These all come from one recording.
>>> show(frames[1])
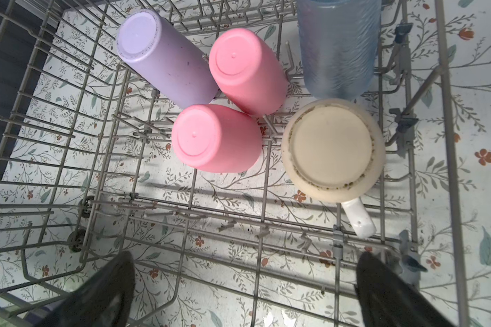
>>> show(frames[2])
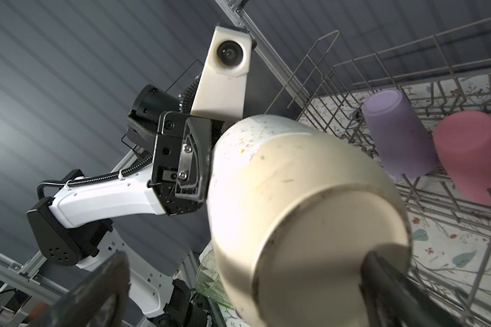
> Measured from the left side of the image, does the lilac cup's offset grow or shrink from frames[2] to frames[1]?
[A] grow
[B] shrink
[B] shrink
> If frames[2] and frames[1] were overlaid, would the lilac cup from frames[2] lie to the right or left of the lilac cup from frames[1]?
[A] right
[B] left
[A] right
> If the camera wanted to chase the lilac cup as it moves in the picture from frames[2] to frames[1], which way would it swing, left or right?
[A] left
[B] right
[A] left
